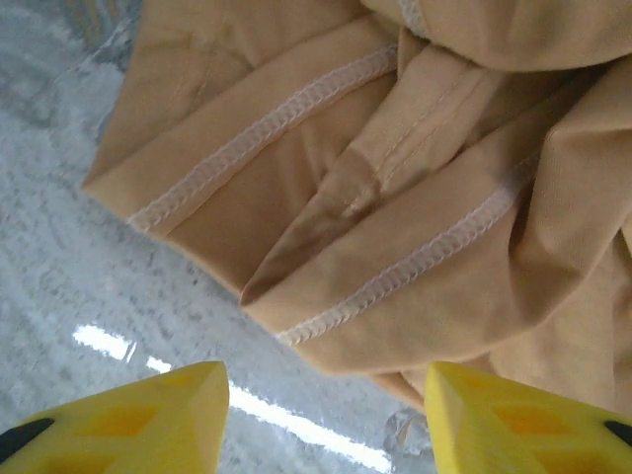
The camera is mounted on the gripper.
Would you say the surface at (421, 374) is behind the surface at (35, 60), depth-wise, from the camera's view? Return a boolean. Answer: true
Estimate depth: the surface at (608, 294). Answer: 11.9 centimeters
Where along the depth axis is the surface at (360, 173), counting from the camera? Answer: 10.8 centimeters
Tell me how far into the scene the surface at (383, 224) sits, measured from the camera. Answer: 10.2 centimeters
The surface at (360, 173) is how far from the surface at (421, 374)? Answer: 6.8 centimeters
What's the depth of the surface at (79, 221) in this frame? Answer: 11.0 centimeters
what depth is the surface at (139, 35) at Answer: 10.3 centimeters
